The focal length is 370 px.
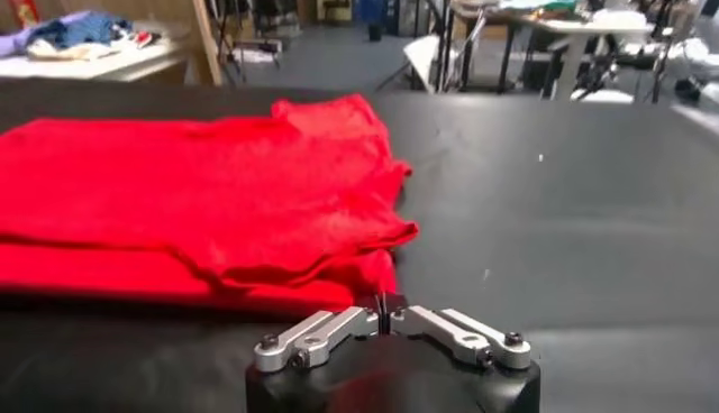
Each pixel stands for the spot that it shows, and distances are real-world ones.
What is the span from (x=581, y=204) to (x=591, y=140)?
16.8cm

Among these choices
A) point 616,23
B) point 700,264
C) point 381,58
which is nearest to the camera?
point 700,264

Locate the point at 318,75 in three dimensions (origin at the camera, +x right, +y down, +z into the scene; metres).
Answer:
(-0.470, -1.492, 4.013)

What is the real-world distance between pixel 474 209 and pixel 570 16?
5.059 feet

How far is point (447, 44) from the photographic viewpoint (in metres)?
2.292

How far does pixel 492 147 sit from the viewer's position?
45.6 centimetres

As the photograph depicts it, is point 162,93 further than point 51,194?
Yes

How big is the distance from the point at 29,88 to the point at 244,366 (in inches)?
31.14

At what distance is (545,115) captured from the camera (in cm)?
54.3

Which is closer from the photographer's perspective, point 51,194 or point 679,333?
point 679,333

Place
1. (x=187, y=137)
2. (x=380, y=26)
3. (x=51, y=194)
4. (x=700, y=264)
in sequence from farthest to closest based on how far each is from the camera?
(x=380, y=26), (x=187, y=137), (x=51, y=194), (x=700, y=264)

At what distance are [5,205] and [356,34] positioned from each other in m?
6.373

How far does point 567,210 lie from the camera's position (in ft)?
1.119

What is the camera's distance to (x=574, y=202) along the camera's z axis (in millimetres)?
354

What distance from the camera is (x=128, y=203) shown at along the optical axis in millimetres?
332

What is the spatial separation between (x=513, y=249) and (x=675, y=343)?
0.113 m

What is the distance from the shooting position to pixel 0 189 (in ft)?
1.162

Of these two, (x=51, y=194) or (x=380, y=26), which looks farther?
(x=380, y=26)

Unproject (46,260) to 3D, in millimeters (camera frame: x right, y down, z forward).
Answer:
(-231, 35, 268)

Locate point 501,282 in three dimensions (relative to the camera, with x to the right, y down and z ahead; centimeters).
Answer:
(10.1, 5.0, 26.7)

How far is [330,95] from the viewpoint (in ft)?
2.053

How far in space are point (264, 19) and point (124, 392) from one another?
6.482 m

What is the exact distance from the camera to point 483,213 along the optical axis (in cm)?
33.9
